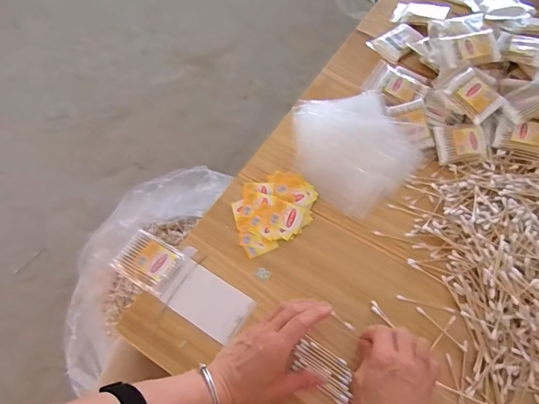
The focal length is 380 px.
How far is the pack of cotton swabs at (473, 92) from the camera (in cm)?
57.2
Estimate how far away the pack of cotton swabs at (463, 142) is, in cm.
55.0
